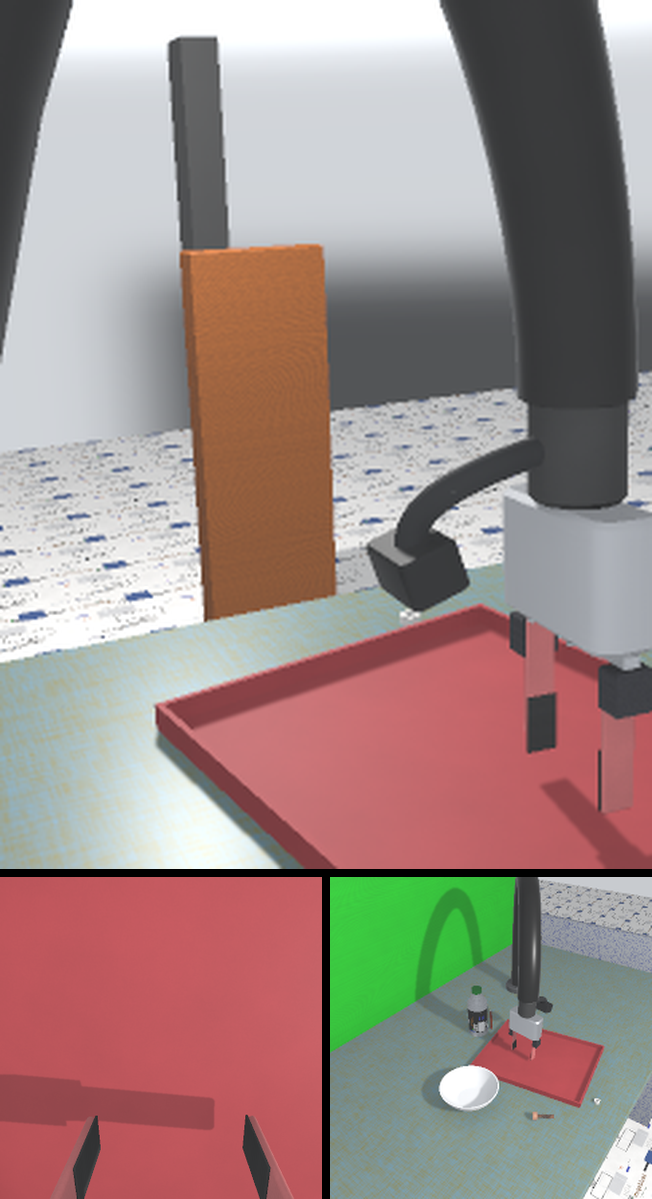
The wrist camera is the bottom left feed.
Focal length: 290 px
Prompt: Give the 3D distance separating the tray located at (174, 1033) and the spot at (305, 1104). Give it in cm.
Response: about 6.6 cm

Prompt: Where along the depth axis is the spot at (19, 902), counting from the camera? Give it in cm.
Response: about 11.1 cm

Prompt: Can you tell if the spot at (142, 1091) is more than 32 cm away from the camera?
Response: no

